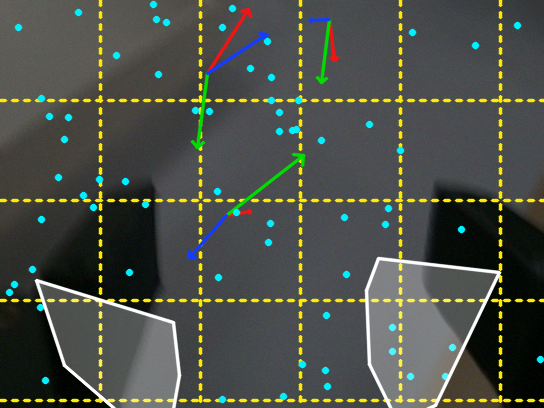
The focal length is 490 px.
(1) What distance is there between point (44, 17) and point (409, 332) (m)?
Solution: about 0.198 m
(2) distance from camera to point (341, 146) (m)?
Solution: about 0.221 m
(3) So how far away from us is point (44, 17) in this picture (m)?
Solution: about 0.207 m
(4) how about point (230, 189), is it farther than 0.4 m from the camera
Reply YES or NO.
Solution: NO
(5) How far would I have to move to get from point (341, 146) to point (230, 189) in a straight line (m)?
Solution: about 0.058 m
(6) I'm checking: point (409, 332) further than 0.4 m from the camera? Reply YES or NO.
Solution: NO
